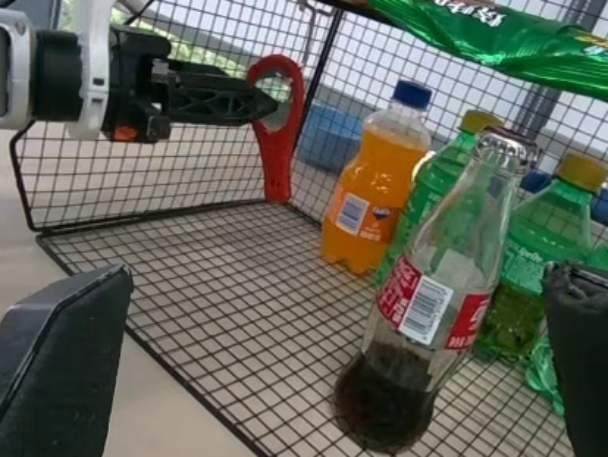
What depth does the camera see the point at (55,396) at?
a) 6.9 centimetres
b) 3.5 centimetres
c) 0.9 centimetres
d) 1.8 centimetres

a) 6.9 centimetres

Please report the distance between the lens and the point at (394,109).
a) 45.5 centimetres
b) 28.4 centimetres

a) 45.5 centimetres

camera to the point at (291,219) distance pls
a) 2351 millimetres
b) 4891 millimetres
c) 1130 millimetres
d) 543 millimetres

d) 543 millimetres

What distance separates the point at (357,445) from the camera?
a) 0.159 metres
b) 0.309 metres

b) 0.309 metres

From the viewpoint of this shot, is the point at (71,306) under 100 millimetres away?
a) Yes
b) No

a) Yes

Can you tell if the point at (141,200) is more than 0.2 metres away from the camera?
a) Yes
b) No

a) Yes

